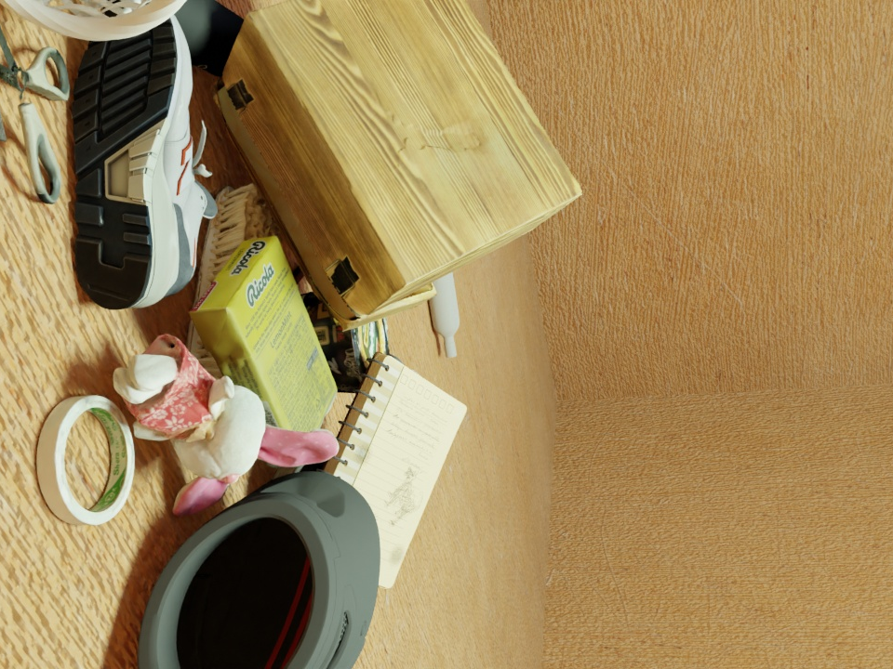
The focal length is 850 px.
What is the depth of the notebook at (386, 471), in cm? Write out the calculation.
Endpoints: (457, 399), (380, 586)
Real span: about 21.5 cm
Apparent span = sqrt((457 - 380)^2 + (586 - 399)^2) = 202 px
Distance = focal length * real span / apparent span = 850 * 21.5 / 202 = 90.5 cm
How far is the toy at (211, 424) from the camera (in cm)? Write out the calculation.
Endpoints: (173, 510), (336, 439)
Real span: about 14.2 cm
Apparent span = sqrt((336 - 173)^2 + (510 - 439)^2) = 178 px
Distance = focal length * real span / apparent span = 850 * 14.2 / 178 = 67.8 cm
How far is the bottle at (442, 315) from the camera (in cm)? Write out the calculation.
Endpoints: (440, 277), (450, 358)
Real span: about 15.5 cm
Apparent span = sqrt((450 - 440)^2 + (358 - 277)^2) = 82 px
Distance = focal length * real span / apparent span = 850 * 15.5 / 82 = 160.7 cm
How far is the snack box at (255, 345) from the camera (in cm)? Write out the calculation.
Endpoints: (241, 243), (316, 430)
Real span: about 18.0 cm
Apparent span = sqrt((316 - 241)^2 + (430 - 243)^2) = 201 px
Distance = focal length * real span / apparent span = 850 * 18.0 / 201 = 76.1 cm
